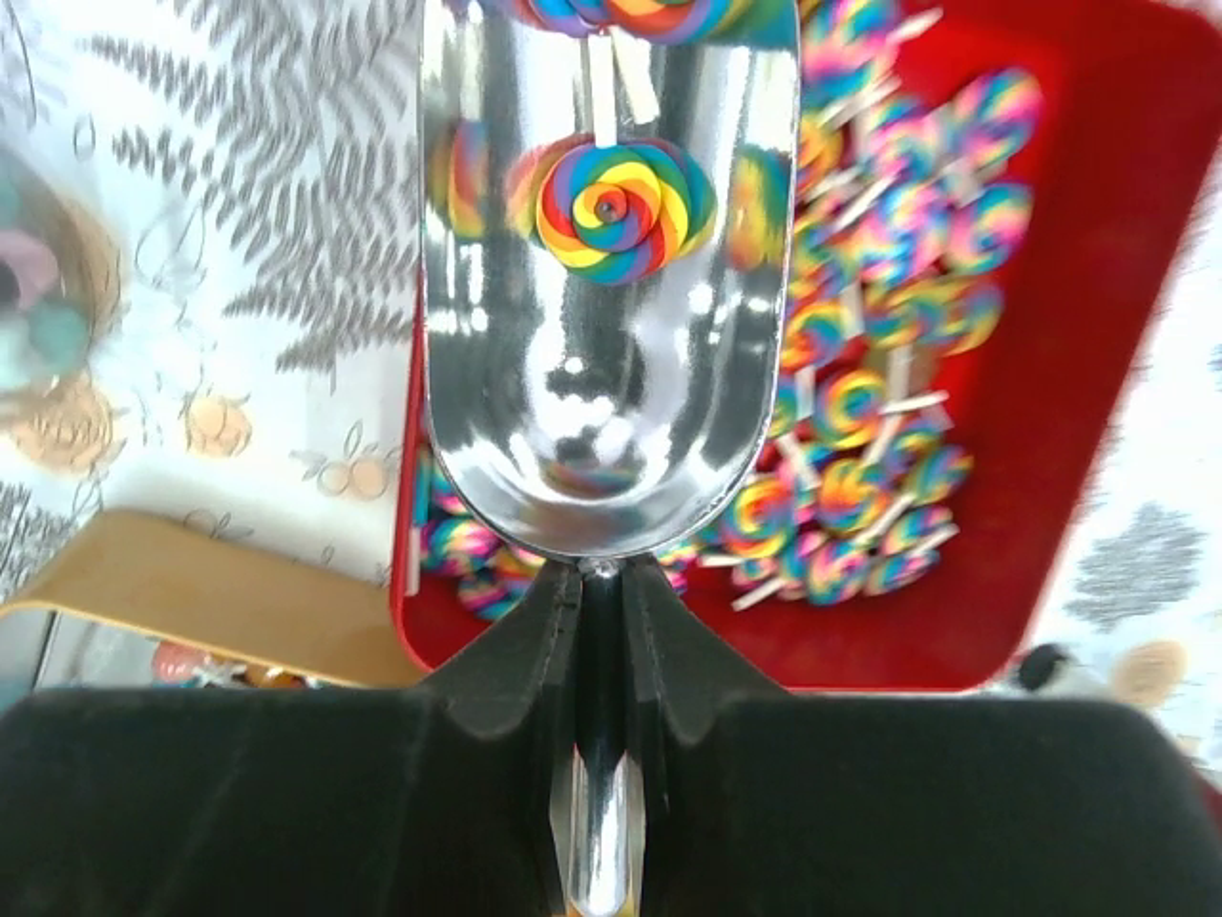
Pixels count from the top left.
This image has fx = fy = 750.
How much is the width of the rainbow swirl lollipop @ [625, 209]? Close to 3 cm.
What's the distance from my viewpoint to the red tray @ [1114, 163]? Roughly 20 cm.
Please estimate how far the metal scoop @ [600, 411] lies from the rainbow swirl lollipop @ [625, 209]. I get 3 cm.
